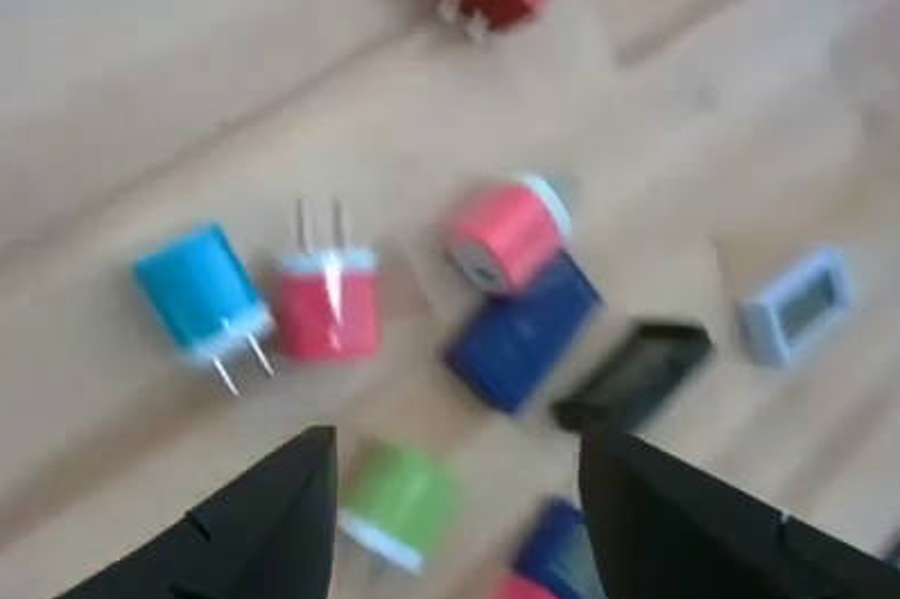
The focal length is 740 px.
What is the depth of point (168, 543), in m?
0.069
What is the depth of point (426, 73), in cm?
26.2
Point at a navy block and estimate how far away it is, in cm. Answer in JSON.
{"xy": [525, 333], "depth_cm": 26.7}
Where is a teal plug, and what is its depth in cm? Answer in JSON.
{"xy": [200, 292], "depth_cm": 20.3}
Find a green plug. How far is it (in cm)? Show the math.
Position in the image: (396, 500)
Endpoints: (372, 552), (422, 453)
Size in pixels = sqrt((422 - 372)**2 + (552 - 453)**2) = 111 px
Actual size ~ 3.5 cm
Depth = focal length * actual size / size in pixels = 740 * 3.5 / 111 = 23.3 cm
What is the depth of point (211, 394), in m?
0.235
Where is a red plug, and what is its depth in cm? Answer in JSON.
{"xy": [329, 304], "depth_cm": 22.1}
